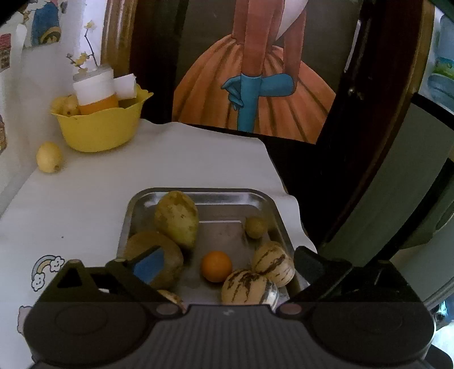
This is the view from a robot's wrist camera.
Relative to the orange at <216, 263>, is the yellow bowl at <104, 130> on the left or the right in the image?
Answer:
Left
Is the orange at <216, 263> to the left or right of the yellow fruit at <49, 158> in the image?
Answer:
Right
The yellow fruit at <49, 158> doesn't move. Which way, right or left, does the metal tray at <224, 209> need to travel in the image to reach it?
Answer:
Left
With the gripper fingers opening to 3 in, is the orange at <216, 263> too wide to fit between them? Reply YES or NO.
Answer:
NO
